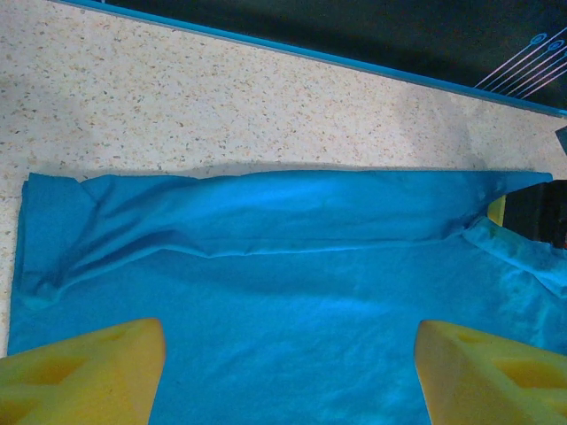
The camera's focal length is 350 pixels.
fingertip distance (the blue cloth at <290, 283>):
7.8 in.
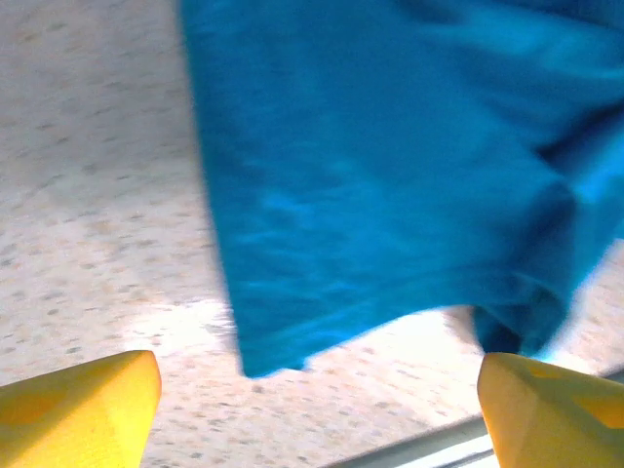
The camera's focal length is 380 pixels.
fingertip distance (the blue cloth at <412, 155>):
4.6 in.
